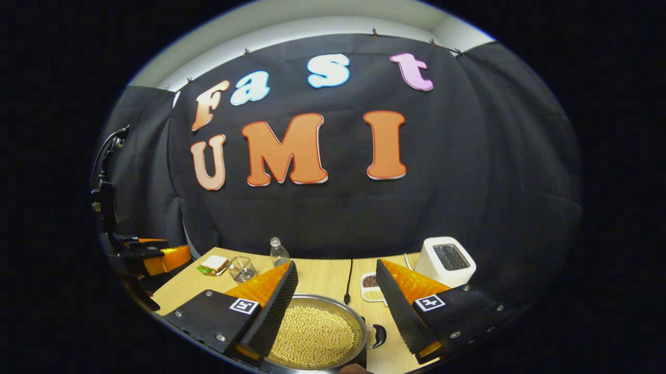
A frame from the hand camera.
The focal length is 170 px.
**Question:** Is pixel (x=438, y=87) less than 200 mm from the camera?
**Answer:** Nope

**Question:** Pixel (x=344, y=100) nearer to the lens than pixel (x=220, y=185)?
**Answer:** Yep

**Question:** Guess how far pixel (x=440, y=83) is from the lens. A rough figure will do.
**Answer:** 406 mm

**Question:** Please compute the straight-line distance between pixel (x=438, y=87) and pixel (x=298, y=186). A rough figure will do.
**Answer:** 690 mm

**Question:** What is the distance between the camera and pixel (x=298, y=186)? A rough figure will do.
**Answer:** 556 mm

**Question:** How far off is pixel (x=307, y=234) from whoever took this picture? A rough figure will do.
**Answer:** 611 mm

